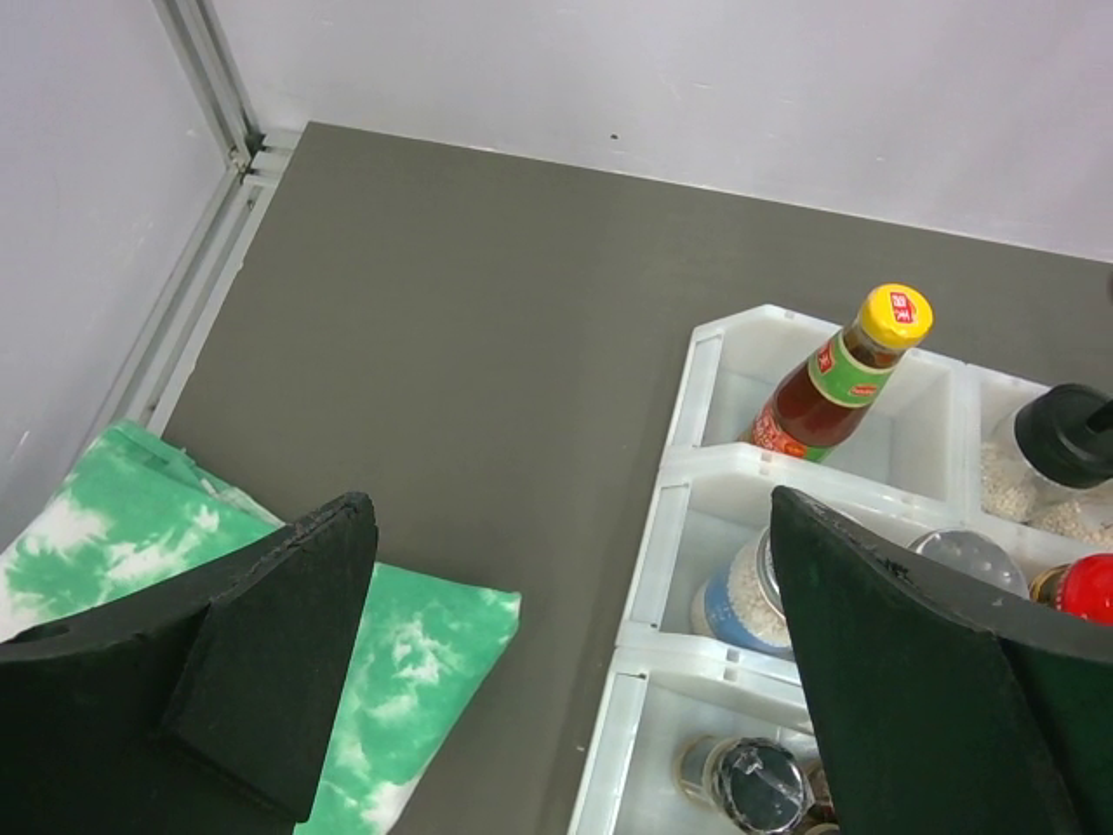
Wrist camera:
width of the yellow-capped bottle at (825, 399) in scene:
1.6 inches.
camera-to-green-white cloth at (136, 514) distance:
15.5 inches.
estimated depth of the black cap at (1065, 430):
15.8 inches.
